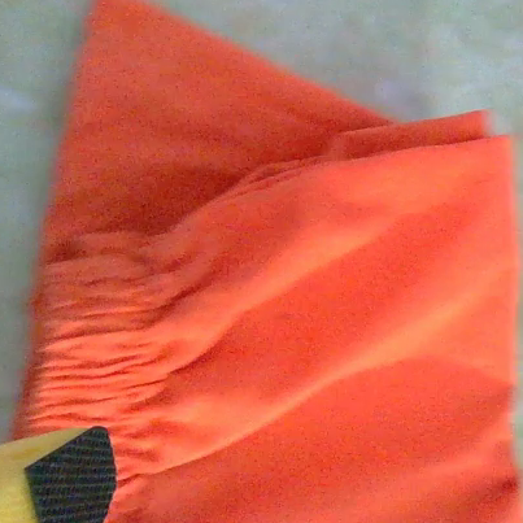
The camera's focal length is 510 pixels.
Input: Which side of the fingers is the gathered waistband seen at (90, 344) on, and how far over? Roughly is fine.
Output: 3 inches to the left.
